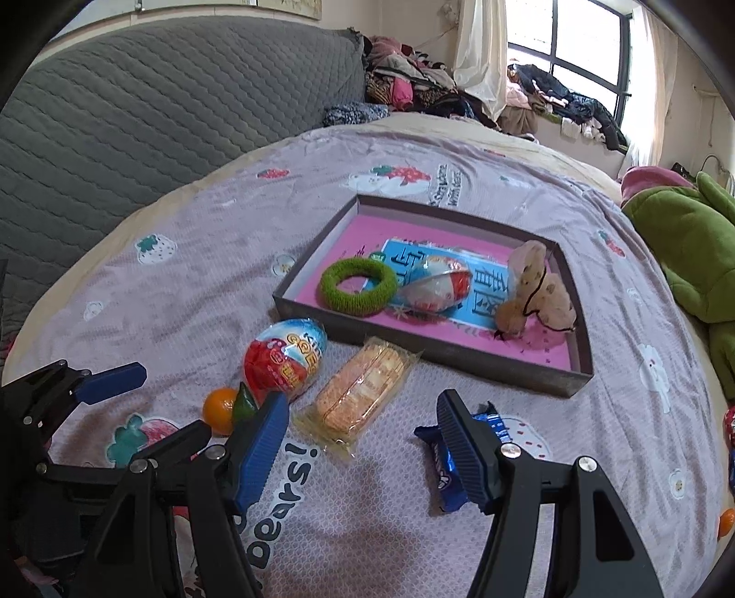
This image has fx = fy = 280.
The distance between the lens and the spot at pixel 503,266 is 31.9 centimetres.
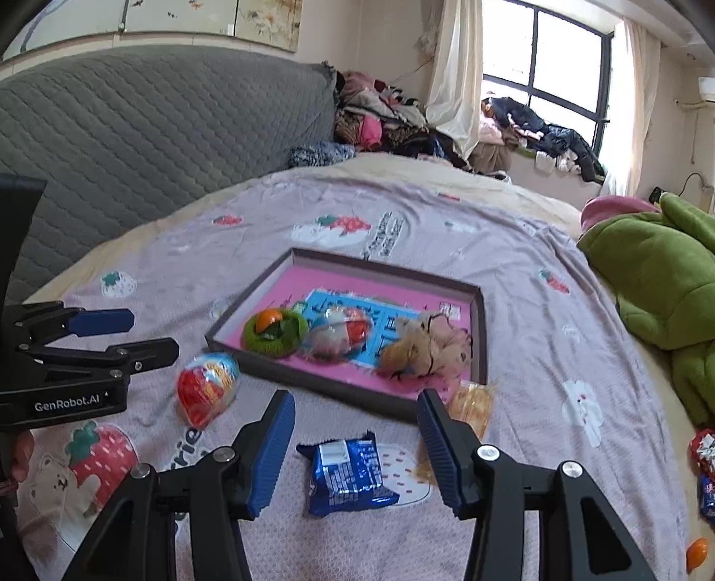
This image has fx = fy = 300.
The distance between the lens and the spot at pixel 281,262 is 44.7 centimetres.
